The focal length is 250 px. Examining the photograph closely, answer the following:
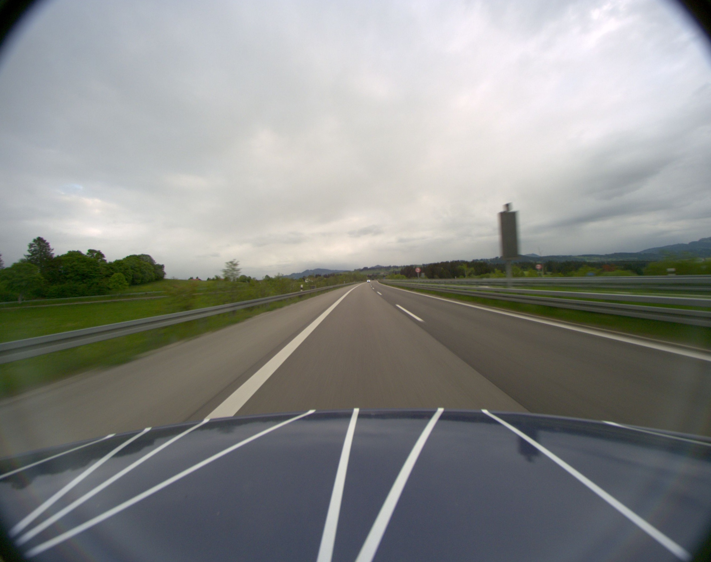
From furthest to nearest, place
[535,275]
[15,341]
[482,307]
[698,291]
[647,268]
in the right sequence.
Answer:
[15,341] > [535,275] > [647,268] > [482,307] > [698,291]

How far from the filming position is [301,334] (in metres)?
8.03

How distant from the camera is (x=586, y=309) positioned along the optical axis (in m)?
7.65

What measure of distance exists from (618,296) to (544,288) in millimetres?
3667

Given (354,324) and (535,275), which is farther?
(535,275)

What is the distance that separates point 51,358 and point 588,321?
12404mm

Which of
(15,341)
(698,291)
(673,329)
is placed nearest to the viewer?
(673,329)

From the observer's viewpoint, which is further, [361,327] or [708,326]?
[361,327]

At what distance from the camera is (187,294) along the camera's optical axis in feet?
68.1

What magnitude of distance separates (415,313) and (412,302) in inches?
222

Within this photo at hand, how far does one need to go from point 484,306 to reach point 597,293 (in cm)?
456

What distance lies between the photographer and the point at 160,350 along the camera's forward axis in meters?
6.45

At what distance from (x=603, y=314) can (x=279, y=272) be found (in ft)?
112

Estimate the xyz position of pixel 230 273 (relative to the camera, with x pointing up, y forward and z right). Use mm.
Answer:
(999, 23346, -11835)

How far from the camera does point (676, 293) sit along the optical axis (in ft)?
25.5

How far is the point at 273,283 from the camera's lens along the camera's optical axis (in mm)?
36335

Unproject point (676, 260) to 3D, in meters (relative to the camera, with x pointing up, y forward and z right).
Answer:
(2.13, 22.74, 29.10)

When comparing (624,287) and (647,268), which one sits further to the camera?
(647,268)

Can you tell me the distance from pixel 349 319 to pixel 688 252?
3272 centimetres

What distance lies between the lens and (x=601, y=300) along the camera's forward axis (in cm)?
738

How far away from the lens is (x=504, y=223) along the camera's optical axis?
13769mm

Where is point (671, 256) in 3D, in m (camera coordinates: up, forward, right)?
(2.46, 22.97, 28.97)

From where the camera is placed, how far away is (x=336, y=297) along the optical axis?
24.5 meters
